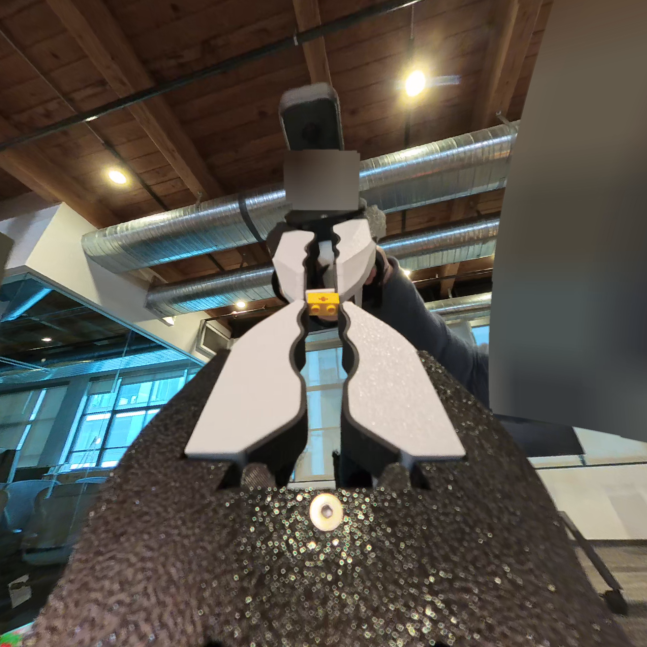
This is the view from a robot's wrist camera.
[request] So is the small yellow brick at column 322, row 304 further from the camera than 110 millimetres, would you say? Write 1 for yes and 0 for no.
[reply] 1
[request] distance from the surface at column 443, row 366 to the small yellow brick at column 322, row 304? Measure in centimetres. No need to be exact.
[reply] I get 27 centimetres.
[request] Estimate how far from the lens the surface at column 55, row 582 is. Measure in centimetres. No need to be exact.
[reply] 236 centimetres, roughly.
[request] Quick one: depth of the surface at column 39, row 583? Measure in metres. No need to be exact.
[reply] About 2.28 metres.
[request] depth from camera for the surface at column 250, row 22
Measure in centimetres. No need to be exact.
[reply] Around 174 centimetres.
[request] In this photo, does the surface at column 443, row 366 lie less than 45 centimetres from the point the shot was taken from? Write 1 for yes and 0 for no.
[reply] 1
